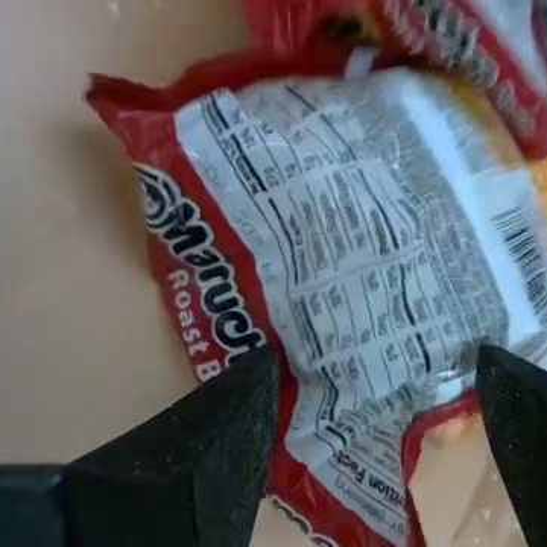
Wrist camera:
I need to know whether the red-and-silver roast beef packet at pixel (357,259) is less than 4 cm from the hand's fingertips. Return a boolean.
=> True
